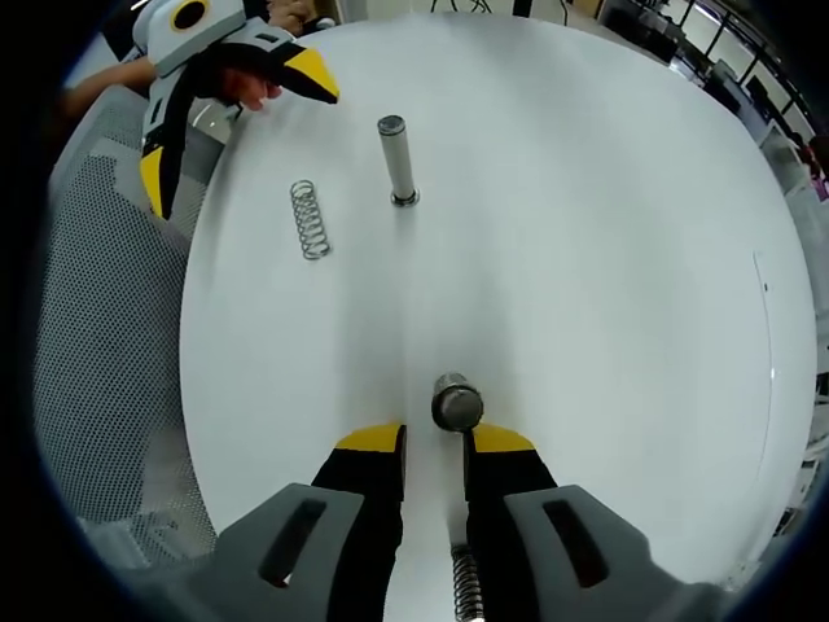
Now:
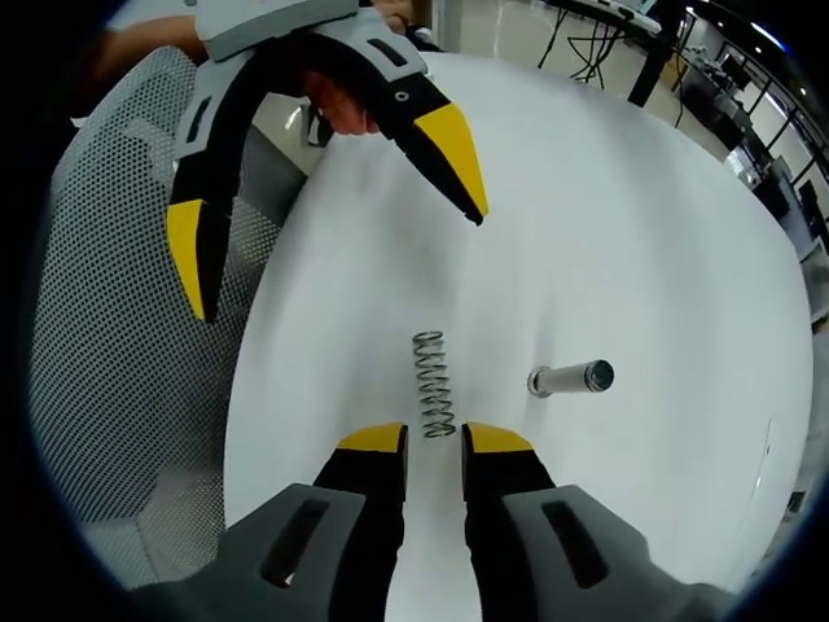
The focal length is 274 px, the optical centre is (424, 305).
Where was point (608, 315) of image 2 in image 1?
[462, 140]
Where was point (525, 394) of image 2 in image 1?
[388, 207]
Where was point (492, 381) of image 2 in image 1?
[357, 206]
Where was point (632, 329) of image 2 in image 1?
[495, 145]
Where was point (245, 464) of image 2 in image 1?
[192, 360]
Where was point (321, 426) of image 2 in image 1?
[238, 291]
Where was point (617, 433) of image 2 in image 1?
[507, 225]
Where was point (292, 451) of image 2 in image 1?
[220, 324]
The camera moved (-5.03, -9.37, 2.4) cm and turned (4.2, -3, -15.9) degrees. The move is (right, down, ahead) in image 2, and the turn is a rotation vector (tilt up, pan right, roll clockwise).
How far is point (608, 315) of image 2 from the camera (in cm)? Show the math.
Match in image 1: (462, 140)
Lens distortion: too large to triangulate
Depth: about 14.1 cm
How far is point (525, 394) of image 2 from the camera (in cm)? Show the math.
Match in image 1: (388, 207)
Lens distortion: too large to triangulate
Depth: about 13.0 cm
